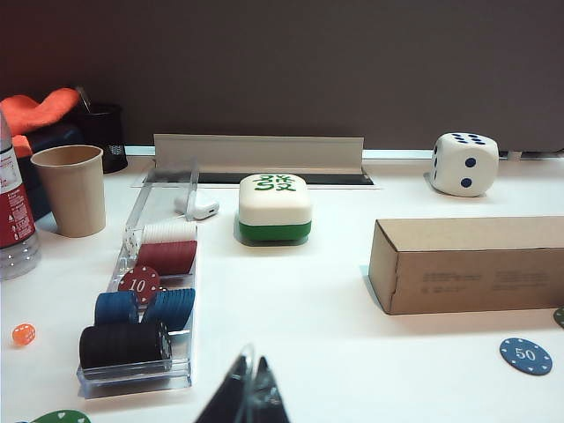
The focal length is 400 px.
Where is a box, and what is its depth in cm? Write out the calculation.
Location: (480, 263)
Edges: (465, 219), (467, 310)
Size in the image = √((467 − 465)² + (310 − 219)²) = 91 px
Real size ≈ 8.8 cm
Distance = focal length × real size / size in the image = 400 × 8.8 / 91 = 38.7 cm
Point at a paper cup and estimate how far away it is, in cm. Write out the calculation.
Location: (69, 169)
Edges: (66, 145), (70, 237)
Size in the image = √((70 − 66)² + (237 − 145)²) = 92 px
Real size ≈ 10.9 cm
Distance = focal length × real size / size in the image = 400 × 10.9 / 92 = 47.4 cm
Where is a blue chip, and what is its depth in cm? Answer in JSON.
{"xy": [522, 352], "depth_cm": 33.0}
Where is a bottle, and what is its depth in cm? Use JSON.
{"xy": [20, 255], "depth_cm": 39.7}
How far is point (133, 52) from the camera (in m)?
0.65
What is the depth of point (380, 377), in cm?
30.4
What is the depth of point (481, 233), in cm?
37.5
